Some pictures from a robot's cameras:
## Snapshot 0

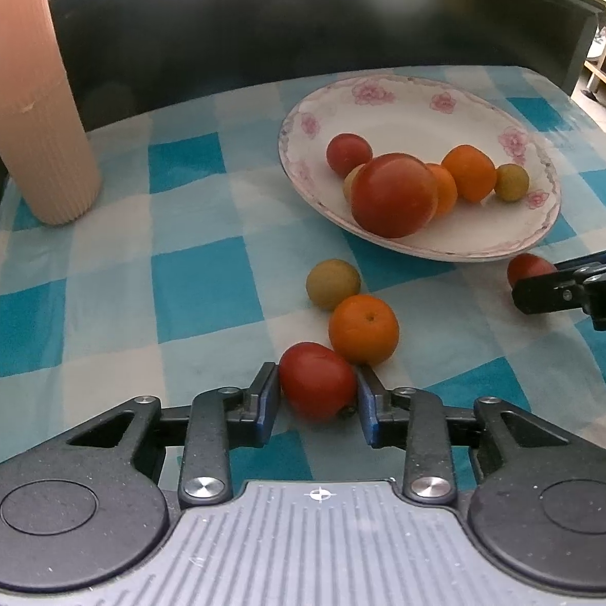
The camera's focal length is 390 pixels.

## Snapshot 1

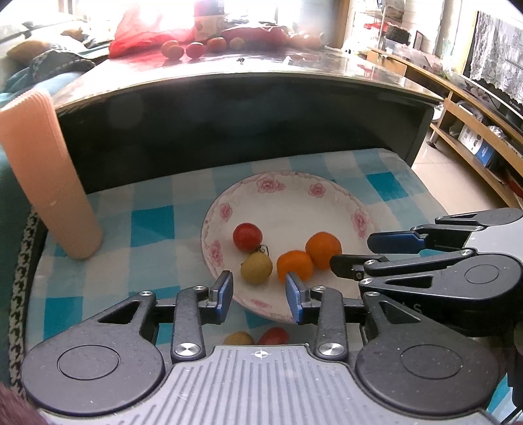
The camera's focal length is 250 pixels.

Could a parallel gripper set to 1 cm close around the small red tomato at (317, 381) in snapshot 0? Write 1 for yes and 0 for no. 0
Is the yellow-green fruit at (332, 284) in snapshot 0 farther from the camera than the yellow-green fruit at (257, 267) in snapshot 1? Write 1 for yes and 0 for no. 0
